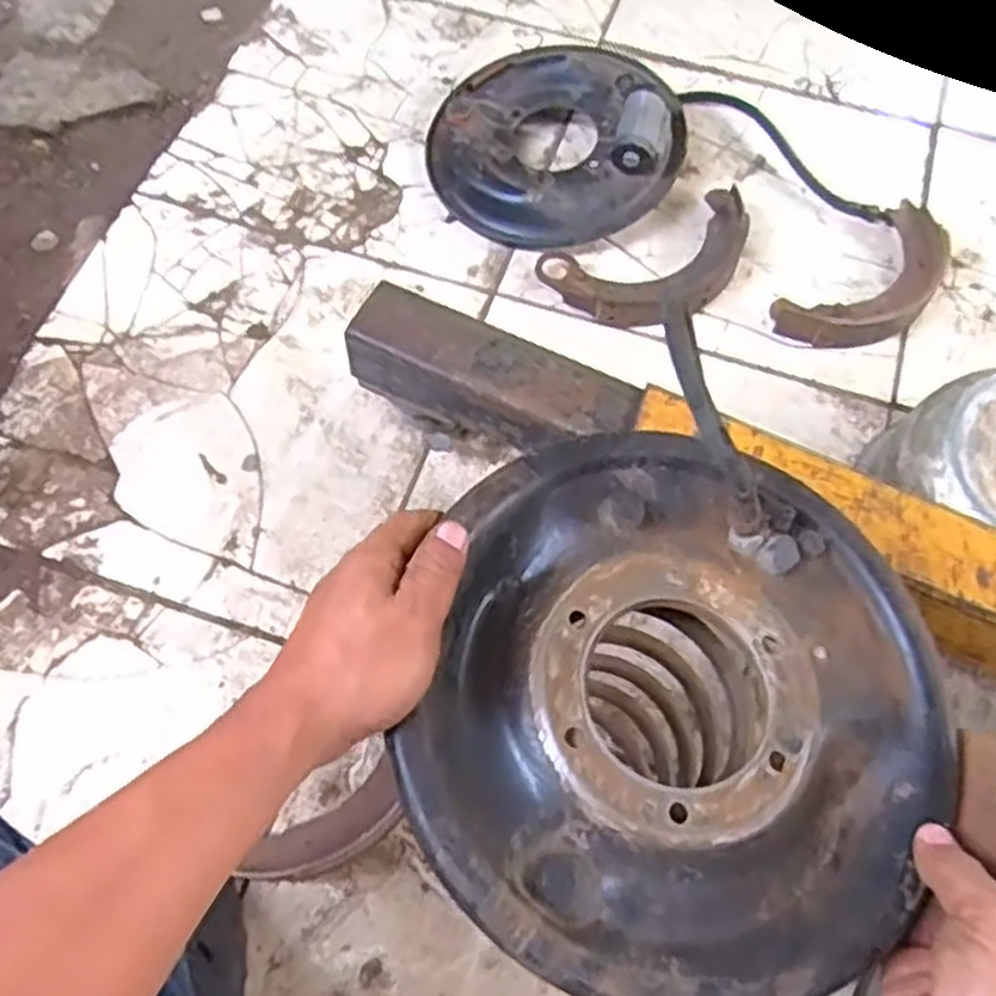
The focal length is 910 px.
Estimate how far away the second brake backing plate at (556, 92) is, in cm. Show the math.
Edges: (425, 148), (686, 148)
Physical size across the view ≈ 27.6 cm
Size in the image = 686 - 425 = 261 px
Distance = focal length · physical size / size in the image = 910 · 27.6 / 261 = 96.2 cm
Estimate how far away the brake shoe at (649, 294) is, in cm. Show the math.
Edges: (541, 282), (744, 207)
Physical size across the view ≈ 21.7 cm
Size in the image = √((744 - 541)² + (282 - 207)²) = 216 px
Distance = focal length · physical size / size in the image = 910 · 21.7 / 216 = 91.4 cm
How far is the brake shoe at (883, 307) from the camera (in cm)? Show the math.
Edges: (778, 335), (932, 216)
Physical size across the view ≈ 19.6 cm
Size in the image = √((932 - 778)² + (335 - 216)²) = 195 px
Distance = focal length · physical size / size in the image = 910 · 19.6 / 195 = 91.5 cm
